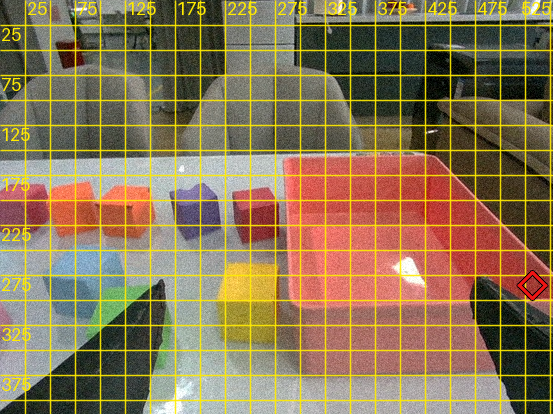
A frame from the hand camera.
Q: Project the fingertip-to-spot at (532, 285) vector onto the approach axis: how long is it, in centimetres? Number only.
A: 19.7
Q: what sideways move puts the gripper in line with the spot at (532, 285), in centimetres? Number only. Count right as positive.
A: 24.6
